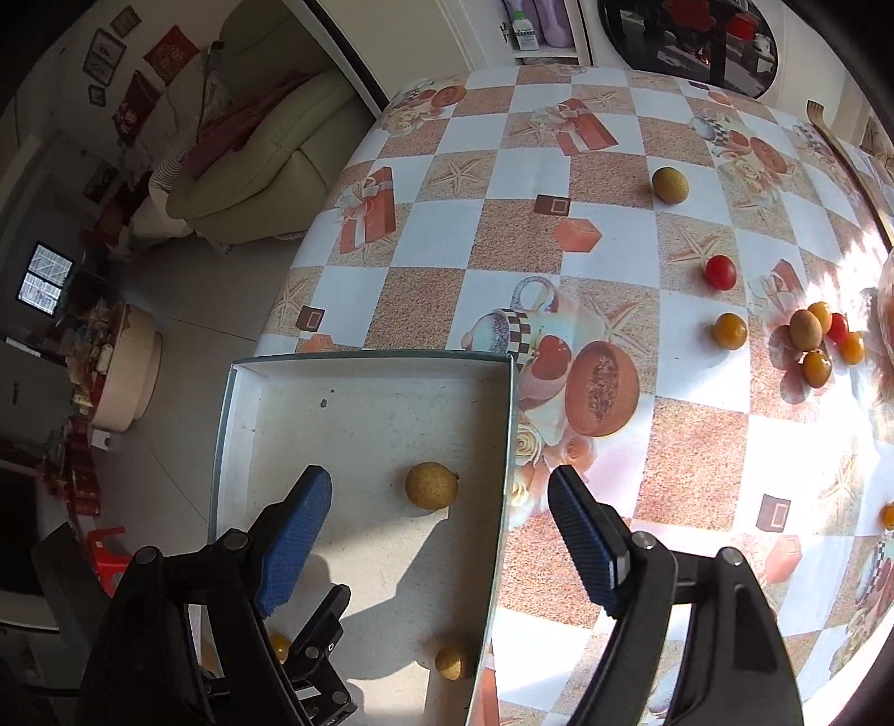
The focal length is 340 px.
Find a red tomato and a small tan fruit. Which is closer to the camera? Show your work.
Red tomato: at (718, 271), depth ≈ 14.4 cm
Small tan fruit: at (433, 487), depth ≈ 16.6 cm
Comparison: 14.4 < 16.6
Answer: red tomato
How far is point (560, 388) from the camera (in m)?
0.18
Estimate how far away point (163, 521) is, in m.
1.21
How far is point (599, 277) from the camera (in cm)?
18.9
